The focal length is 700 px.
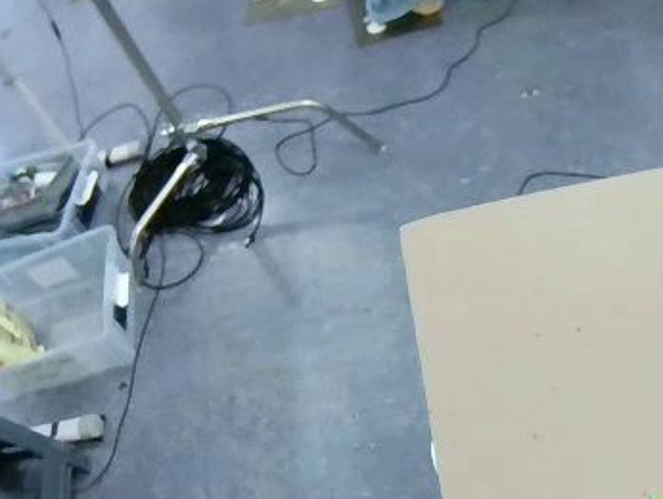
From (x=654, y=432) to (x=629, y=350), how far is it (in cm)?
7.1

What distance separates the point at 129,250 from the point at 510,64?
1.273 m

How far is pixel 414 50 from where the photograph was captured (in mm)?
2199

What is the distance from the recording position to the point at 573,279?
55.0 cm

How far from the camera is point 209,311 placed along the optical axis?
184.5 cm

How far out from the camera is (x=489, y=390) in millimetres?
519

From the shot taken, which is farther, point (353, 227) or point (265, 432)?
point (353, 227)

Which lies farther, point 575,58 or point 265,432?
point 575,58

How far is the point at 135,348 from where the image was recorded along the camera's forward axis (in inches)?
72.23

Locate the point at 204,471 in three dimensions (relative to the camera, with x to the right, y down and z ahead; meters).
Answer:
(-0.313, 0.519, 1.583)

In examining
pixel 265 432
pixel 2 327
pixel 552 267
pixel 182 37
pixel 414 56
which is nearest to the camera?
pixel 552 267

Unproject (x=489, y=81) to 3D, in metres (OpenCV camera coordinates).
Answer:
(0.465, -0.515, 2.028)

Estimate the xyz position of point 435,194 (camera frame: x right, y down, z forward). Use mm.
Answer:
(276, -148, 1840)

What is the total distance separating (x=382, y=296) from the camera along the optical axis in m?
1.709

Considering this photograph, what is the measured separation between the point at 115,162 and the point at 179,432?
42.53 inches

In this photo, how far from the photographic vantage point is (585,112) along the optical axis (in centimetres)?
185.8

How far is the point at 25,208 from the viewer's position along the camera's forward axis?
7.050 feet

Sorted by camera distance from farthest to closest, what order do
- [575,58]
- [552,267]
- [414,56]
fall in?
[414,56]
[575,58]
[552,267]

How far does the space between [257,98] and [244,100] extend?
51mm

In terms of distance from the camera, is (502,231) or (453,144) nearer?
(502,231)

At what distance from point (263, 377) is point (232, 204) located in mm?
564

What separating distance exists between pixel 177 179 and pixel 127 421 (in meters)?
0.703

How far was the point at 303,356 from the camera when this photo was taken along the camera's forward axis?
167.8cm
